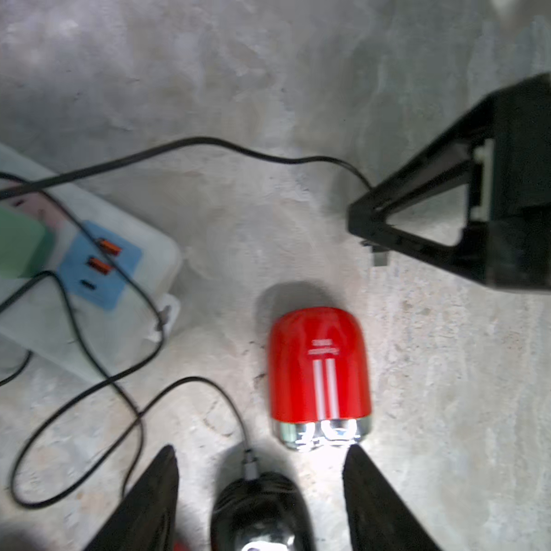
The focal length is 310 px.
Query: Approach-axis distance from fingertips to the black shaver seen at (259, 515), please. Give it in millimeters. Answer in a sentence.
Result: The along-axis distance from the fingertips to the black shaver seen at (259, 515) works out to 27 mm.
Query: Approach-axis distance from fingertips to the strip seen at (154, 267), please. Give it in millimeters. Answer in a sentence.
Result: The along-axis distance from the fingertips to the strip seen at (154, 267) works out to 83 mm.
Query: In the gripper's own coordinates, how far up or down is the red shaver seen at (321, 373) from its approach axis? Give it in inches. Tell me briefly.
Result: The gripper should go 0.9 in down.
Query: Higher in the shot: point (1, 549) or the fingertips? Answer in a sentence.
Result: The fingertips are higher in the shot.
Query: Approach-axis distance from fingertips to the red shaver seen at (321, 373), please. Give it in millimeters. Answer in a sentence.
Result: The along-axis distance from the fingertips to the red shaver seen at (321, 373) works out to 60 mm.
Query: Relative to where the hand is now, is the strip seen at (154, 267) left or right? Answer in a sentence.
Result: To center on the strip seen at (154, 267), the arm must translate left.
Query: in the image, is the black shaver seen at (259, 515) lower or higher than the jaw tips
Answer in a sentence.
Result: In the image, the black shaver seen at (259, 515) appears lower than the jaw tips.
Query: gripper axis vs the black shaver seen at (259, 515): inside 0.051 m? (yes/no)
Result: no
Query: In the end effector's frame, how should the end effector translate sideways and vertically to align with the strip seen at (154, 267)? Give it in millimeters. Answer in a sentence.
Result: Move the gripper 55 mm to the left and 22 mm up.
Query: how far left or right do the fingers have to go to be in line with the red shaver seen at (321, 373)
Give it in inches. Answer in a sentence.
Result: The lateral shift required before the jaws line up with the red shaver seen at (321, 373) is 1.3 in to the right.
